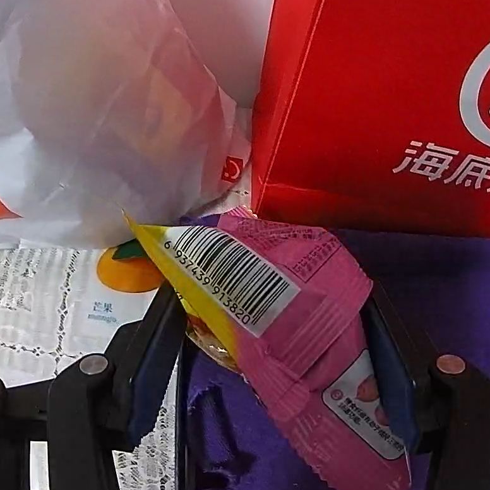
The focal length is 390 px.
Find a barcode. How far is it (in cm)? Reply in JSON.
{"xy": [247, 286], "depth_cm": 9.5}
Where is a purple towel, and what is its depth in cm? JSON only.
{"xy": [483, 297], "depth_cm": 24.6}
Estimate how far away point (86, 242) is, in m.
0.19
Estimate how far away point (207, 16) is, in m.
0.24
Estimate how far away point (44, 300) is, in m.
0.19
